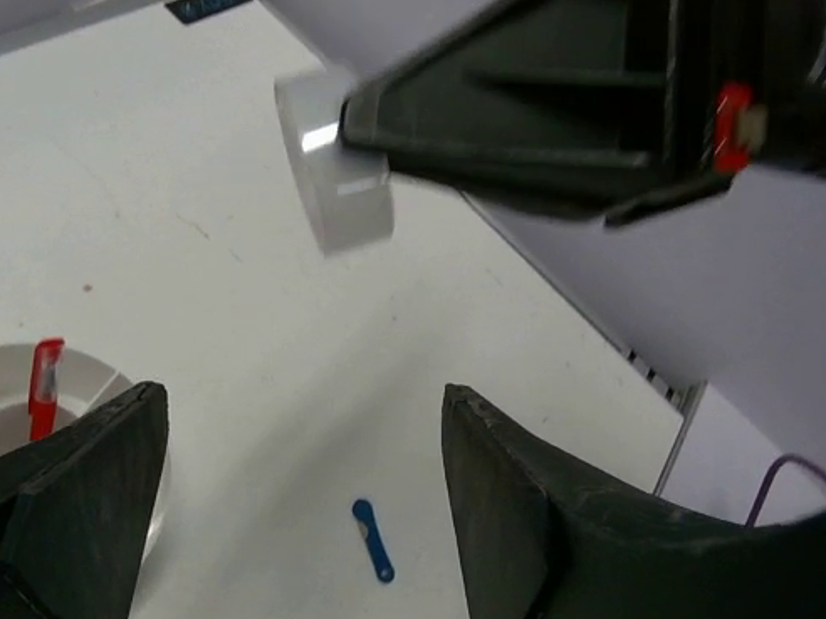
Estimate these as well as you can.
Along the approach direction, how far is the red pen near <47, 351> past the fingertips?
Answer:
102 millimeters more.
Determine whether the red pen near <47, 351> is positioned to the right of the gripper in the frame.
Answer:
nope
